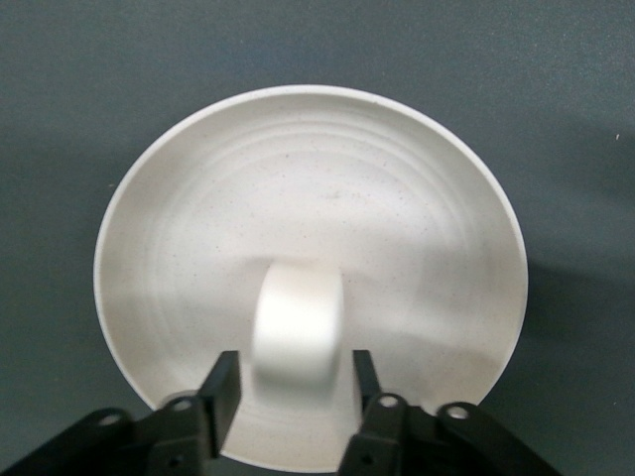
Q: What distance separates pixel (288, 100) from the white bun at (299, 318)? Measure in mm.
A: 87 millimetres
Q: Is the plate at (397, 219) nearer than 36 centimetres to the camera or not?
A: Yep
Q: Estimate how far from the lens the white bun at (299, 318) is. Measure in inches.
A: 6.2 inches
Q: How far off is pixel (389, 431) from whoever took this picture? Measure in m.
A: 0.100 metres
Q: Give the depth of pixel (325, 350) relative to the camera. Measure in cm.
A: 15.8 centimetres
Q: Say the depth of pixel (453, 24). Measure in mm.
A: 158 millimetres
